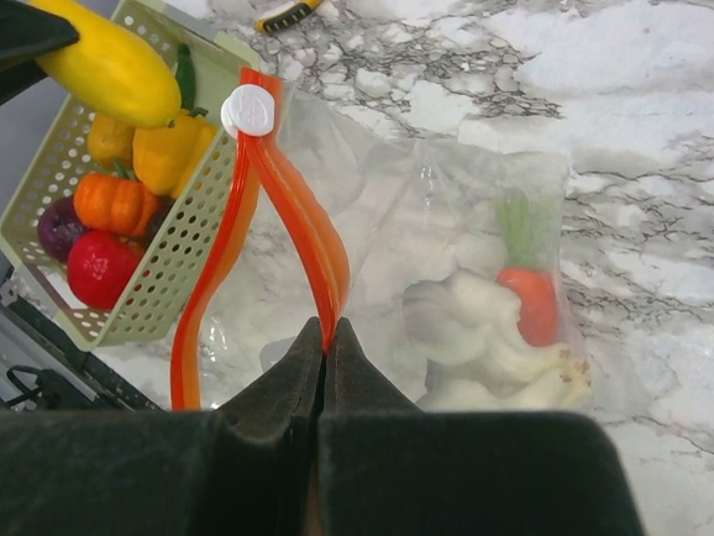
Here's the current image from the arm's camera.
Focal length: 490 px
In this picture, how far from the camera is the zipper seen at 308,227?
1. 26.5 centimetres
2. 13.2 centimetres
2. 13.2 centimetres
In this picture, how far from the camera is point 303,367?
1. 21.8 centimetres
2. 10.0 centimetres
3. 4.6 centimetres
2. 10.0 centimetres
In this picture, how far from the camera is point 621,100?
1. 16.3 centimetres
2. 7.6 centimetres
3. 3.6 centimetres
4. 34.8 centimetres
4. 34.8 centimetres
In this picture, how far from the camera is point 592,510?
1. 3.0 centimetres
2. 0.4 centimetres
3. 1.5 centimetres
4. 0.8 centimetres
1. 3.0 centimetres
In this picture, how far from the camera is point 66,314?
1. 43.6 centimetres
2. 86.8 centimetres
1. 43.6 centimetres
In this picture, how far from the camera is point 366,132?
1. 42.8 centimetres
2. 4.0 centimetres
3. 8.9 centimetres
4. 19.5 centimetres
1. 42.8 centimetres
